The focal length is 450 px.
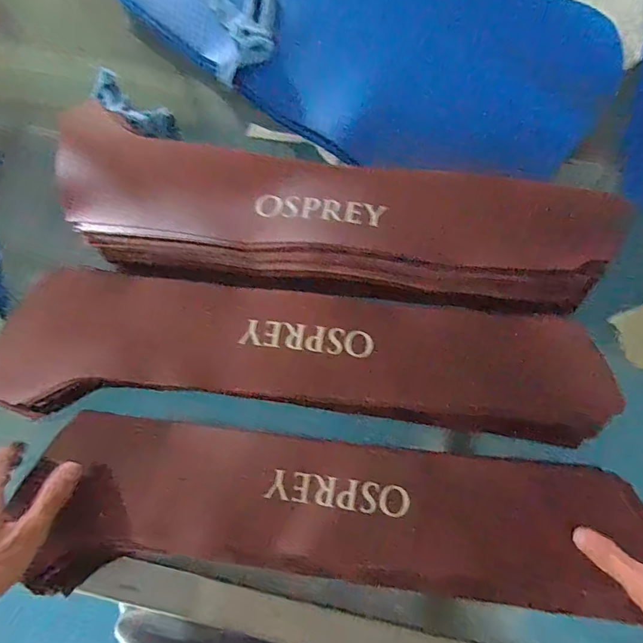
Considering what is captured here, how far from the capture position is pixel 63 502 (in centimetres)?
38.3

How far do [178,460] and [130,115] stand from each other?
42.2 centimetres

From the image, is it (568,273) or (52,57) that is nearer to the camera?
(568,273)

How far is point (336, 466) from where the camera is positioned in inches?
15.60

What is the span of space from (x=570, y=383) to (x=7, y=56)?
3.151ft

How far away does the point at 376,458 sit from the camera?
40.4 centimetres

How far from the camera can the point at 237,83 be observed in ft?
1.889

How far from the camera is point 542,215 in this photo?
1.366 feet

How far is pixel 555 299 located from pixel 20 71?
91.3cm

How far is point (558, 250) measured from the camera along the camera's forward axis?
1.362 ft

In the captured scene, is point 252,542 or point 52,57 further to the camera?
point 52,57

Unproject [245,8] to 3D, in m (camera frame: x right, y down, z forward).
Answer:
(-0.098, -0.412, 0.615)

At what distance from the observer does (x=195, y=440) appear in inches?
16.26

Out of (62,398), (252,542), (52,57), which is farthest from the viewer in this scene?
(52,57)

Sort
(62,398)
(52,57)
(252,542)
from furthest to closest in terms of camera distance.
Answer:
(52,57)
(62,398)
(252,542)

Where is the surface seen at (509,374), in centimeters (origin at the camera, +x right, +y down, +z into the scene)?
(19.2, 5.4, 44.7)

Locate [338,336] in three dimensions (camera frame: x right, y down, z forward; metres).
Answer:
(0.018, 0.015, 0.436)

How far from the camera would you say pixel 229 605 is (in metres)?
0.426

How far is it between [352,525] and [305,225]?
302mm

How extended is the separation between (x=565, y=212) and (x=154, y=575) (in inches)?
19.81

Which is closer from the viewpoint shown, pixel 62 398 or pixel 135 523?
pixel 135 523

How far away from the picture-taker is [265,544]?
39.6 centimetres

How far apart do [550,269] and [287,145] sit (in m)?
0.357
